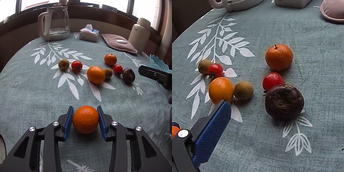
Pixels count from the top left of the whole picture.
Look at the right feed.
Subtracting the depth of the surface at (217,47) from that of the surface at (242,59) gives -5.0 cm.
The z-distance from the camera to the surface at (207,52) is 31.6 cm.
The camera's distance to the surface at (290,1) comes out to 32.8 cm.
